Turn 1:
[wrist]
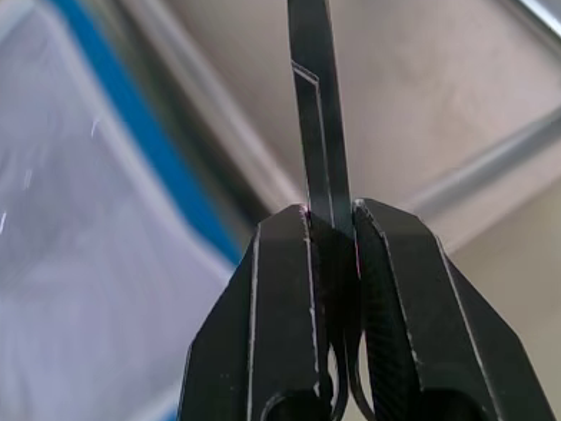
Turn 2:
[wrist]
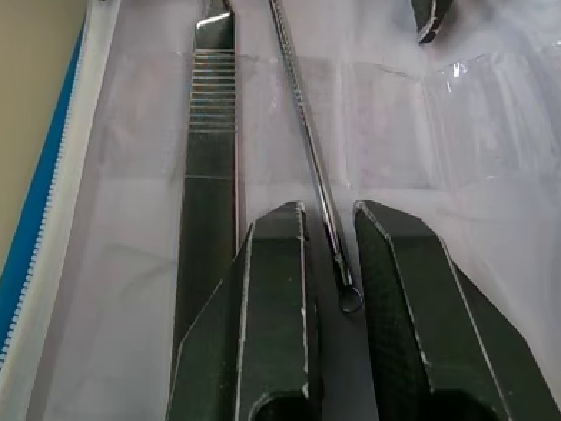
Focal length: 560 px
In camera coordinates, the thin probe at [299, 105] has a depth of 5 inches.
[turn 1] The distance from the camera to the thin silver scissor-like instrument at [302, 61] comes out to 4 inches.
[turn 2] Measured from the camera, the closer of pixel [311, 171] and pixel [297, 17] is pixel [311, 171].
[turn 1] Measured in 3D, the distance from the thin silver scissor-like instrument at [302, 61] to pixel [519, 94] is 7 inches.
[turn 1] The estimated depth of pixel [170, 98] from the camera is 9 inches.
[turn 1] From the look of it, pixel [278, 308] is 3 inches from the camera.
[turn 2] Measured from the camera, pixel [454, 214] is 4 inches away.
